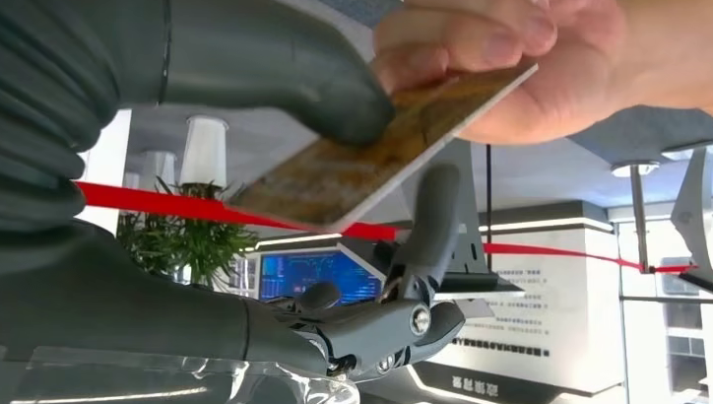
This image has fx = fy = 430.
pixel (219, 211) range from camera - 3.8ft.
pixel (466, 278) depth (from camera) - 3.8ft.
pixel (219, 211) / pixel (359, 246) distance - 1.4ft.
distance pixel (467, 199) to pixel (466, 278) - 0.8ft.
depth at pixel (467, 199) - 4.2ft.
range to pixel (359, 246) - 4.2ft.
